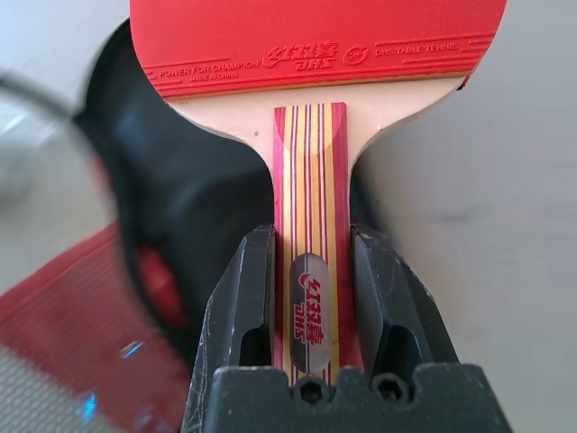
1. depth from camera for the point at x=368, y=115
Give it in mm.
Approx. 128 millimeters
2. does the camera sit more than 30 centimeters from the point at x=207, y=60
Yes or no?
No
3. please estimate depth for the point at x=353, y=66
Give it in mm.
Approx. 130 millimeters
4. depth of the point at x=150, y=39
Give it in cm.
Approx. 14.2 centimeters
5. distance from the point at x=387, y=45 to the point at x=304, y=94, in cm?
Approx. 3.4 centimeters
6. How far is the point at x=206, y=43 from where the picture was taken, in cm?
Approx. 14.0 centimeters
